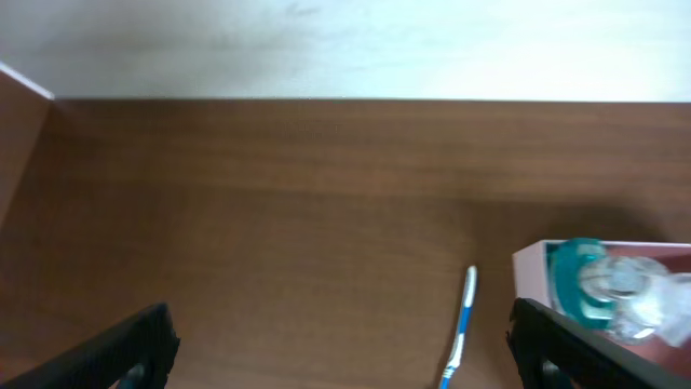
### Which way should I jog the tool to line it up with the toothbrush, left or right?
right

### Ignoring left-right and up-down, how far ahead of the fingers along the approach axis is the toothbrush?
26.7 centimetres

